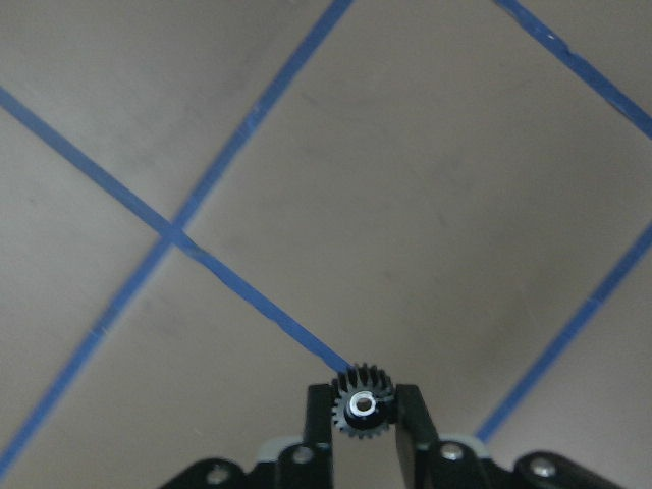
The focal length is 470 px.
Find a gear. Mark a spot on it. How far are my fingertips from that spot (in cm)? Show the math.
Where the fingertips would meet: pixel (362, 415), depth ≈ 16.0 cm
Gear: pixel (363, 389), depth ≈ 15.0 cm
Ahead = object depth - fingertip depth = 15.0 - 16.0 = -1.0 cm
Right of the fingertips ≈ -0.1 cm
Down from the fingertips ≈ -1.2 cm
Straight-line distance = √(ahead² + right² + down²) = √((-1.0)² + (-0.1)² + (-1.2)²) = 1.6 cm
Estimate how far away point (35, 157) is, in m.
0.302
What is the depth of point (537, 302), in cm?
30.4
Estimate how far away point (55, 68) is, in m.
0.296
